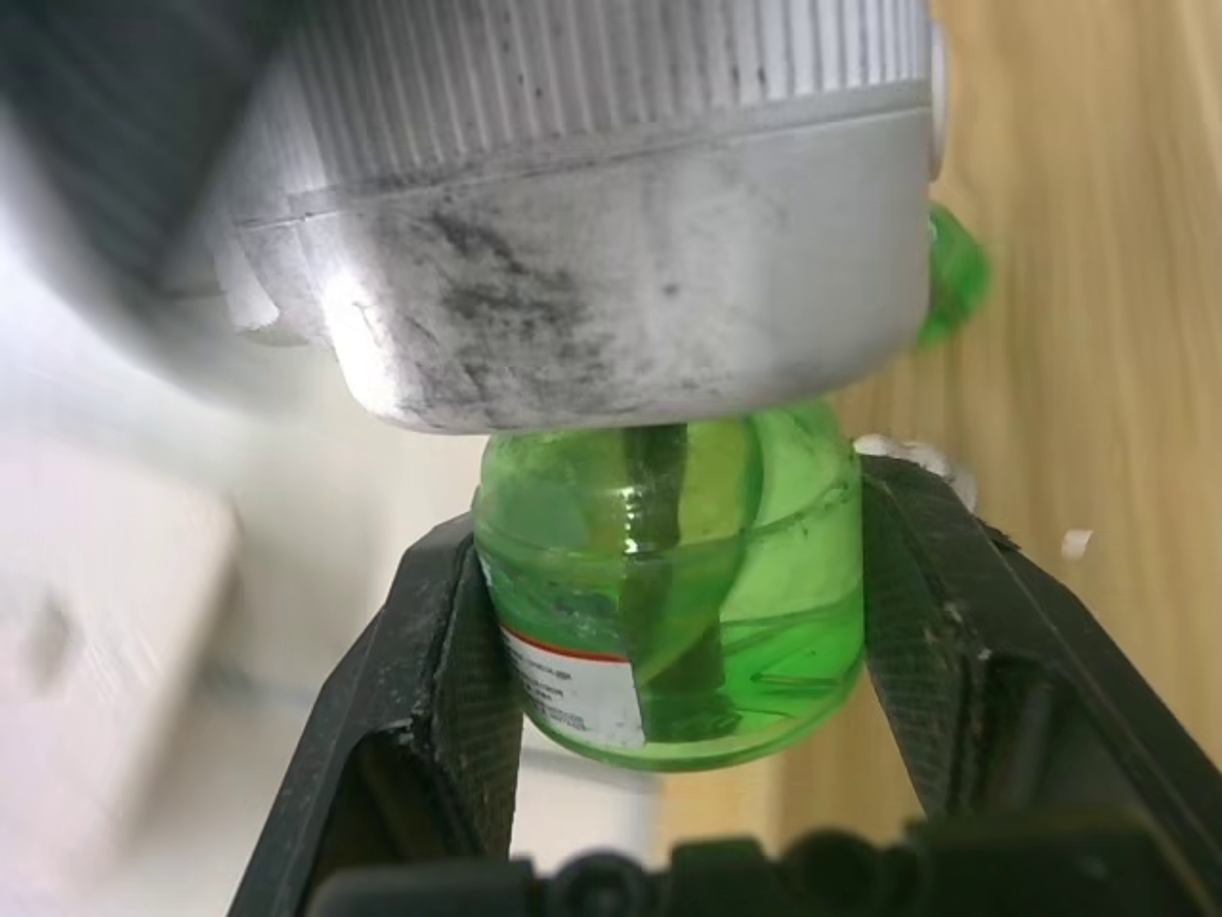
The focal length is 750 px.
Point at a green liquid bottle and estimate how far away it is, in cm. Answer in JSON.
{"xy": [669, 612], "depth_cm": 7.0}
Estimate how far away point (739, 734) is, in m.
0.075
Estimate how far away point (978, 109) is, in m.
0.281
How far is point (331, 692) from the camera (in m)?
0.066
